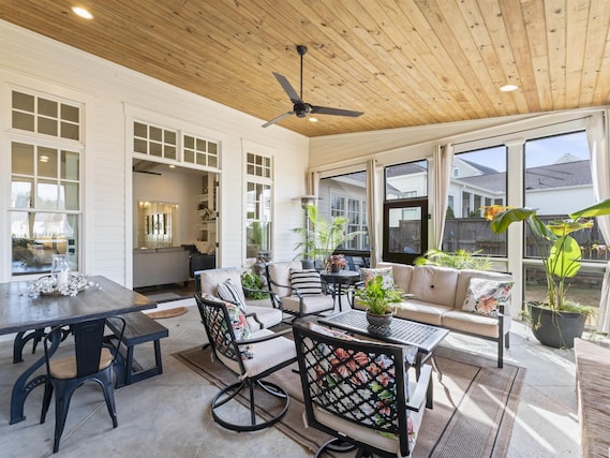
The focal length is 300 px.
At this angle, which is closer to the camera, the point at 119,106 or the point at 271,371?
the point at 271,371

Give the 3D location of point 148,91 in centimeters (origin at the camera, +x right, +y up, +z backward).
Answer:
(-257, 225, -477)

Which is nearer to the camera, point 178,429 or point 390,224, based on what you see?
point 178,429

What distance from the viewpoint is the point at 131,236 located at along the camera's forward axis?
15.2 feet

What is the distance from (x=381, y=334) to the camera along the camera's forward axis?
8.88ft

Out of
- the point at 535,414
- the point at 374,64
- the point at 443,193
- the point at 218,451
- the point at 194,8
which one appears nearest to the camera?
the point at 218,451

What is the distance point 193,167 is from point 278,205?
218cm

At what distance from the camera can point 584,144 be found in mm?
4607

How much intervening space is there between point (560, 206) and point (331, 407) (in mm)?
5129

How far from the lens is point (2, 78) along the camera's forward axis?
3.49m

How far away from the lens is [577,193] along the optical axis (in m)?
4.67

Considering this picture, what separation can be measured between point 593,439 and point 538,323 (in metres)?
2.98

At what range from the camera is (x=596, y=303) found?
4.46m

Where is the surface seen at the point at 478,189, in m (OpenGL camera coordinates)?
(3.09, 0.71, -5.45)

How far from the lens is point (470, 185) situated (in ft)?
18.1

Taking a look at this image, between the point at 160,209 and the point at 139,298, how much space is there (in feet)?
23.4

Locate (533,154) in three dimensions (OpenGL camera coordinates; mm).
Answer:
(3674, 1195, -4970)

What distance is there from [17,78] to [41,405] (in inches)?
151

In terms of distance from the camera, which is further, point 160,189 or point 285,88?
point 160,189

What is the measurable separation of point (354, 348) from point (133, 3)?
12.6 ft

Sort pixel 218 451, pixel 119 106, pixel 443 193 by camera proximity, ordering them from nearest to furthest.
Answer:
pixel 218 451, pixel 119 106, pixel 443 193

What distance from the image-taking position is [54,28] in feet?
11.7

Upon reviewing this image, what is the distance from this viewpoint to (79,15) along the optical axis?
128 inches
